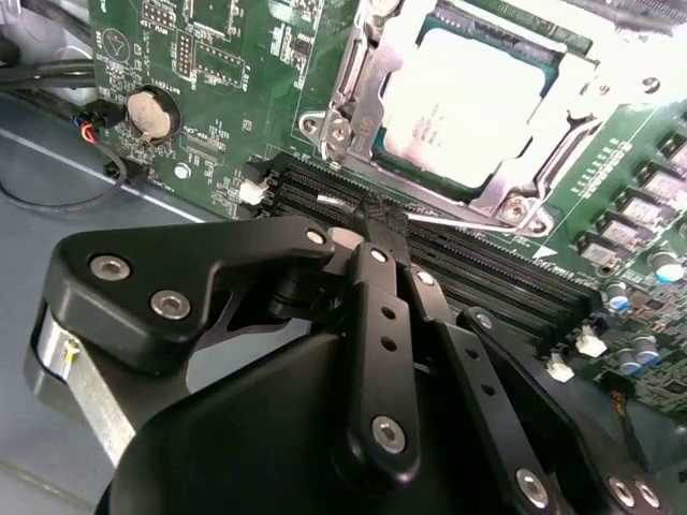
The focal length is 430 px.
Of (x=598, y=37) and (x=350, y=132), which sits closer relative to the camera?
(x=598, y=37)

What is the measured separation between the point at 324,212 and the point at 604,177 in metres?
0.104

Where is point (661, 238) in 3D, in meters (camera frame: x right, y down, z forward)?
(0.113, -0.006, 0.149)

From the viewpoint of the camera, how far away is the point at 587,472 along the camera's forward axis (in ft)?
0.259

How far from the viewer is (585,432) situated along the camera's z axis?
0.288 ft

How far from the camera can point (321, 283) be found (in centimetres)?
11.1

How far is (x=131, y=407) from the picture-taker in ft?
0.210

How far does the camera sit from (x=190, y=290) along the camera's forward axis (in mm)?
76

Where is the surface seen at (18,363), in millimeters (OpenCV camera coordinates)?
(-103, 35, 135)

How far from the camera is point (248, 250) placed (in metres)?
0.094

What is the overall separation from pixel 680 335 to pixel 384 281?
0.463 feet

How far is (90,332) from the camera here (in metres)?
0.068

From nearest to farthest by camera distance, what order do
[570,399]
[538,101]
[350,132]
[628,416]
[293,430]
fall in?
[293,430]
[570,399]
[538,101]
[350,132]
[628,416]

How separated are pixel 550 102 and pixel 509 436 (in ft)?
0.331

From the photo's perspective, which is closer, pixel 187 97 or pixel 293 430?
pixel 293 430

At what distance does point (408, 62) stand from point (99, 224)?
143 millimetres

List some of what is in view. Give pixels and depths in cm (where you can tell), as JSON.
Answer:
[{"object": "thin wire locking lever", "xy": [472, 225]}, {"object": "cpu cover", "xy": [488, 192], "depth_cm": 15.0}]

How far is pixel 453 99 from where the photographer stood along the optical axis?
0.440ft
